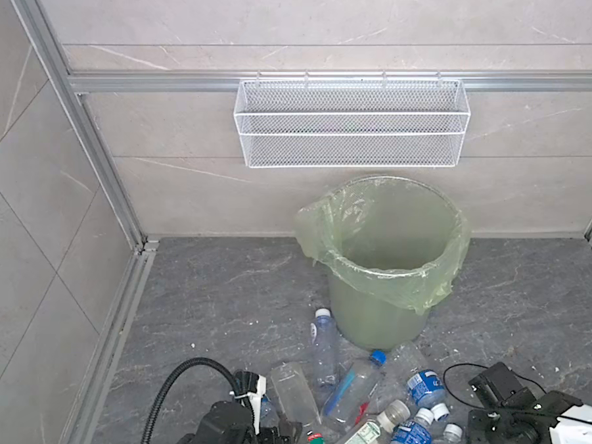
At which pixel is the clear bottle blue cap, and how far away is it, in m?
(357, 381), 0.957 m
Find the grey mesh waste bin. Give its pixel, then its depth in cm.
(374, 321), 97.1 cm
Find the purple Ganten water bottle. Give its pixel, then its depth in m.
(324, 337), 1.028 m
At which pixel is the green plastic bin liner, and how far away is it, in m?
(389, 233), 1.015 m
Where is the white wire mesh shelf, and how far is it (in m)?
(347, 129), 0.953 m
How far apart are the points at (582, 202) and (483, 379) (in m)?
0.708
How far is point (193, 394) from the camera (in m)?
0.962
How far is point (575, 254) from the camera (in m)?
1.196
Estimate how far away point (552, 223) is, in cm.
124.0
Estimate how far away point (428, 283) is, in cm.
80.9
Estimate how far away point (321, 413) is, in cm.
88.6
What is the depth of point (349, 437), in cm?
84.2
